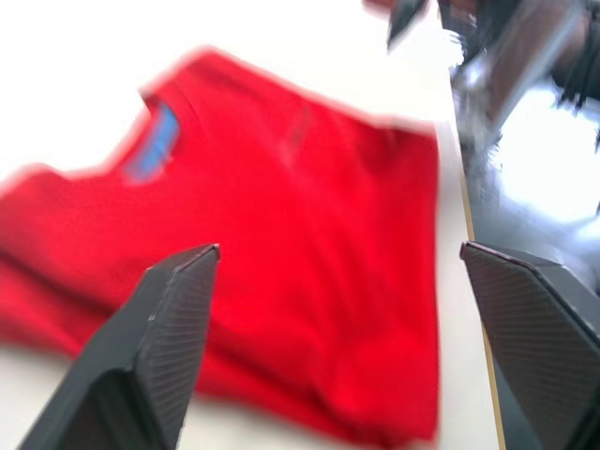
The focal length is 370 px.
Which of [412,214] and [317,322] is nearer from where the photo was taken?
[317,322]

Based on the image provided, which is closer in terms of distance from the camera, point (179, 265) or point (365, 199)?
point (179, 265)

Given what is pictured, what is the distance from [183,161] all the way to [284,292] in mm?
116

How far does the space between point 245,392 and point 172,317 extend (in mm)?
97

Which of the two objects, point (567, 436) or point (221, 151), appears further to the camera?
point (221, 151)

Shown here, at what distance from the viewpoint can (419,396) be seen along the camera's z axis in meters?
0.162

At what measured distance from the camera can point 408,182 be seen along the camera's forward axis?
0.265 m

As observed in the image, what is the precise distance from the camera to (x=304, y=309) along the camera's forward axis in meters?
0.182

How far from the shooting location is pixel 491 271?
0.286 ft

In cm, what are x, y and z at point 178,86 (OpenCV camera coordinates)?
(-10.1, -11.4, 30.5)

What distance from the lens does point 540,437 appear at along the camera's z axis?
68mm

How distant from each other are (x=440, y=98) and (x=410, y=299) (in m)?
0.260

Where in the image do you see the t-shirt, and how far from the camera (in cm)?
(280, 234), 21.3 cm

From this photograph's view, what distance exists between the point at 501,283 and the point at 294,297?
4.58 inches

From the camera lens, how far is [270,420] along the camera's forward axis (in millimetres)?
149

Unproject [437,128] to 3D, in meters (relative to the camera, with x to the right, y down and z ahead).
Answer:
(0.123, -0.085, 0.330)

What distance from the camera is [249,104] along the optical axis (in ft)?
0.980

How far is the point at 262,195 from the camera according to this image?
9.15 inches
